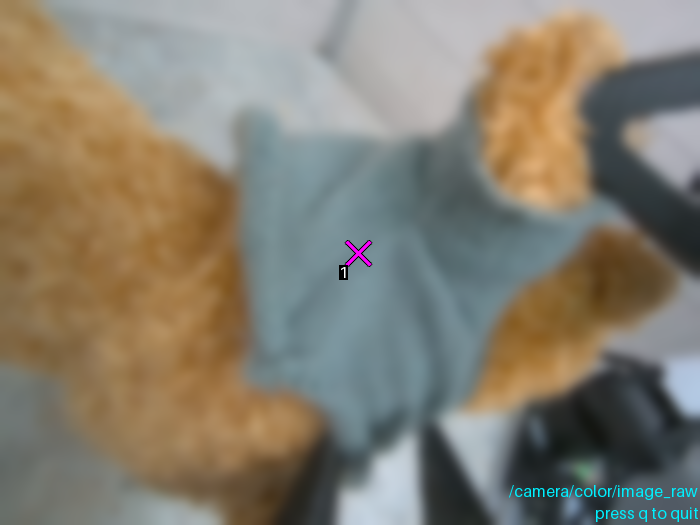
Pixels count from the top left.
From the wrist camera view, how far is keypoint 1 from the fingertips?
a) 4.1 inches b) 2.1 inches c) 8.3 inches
b
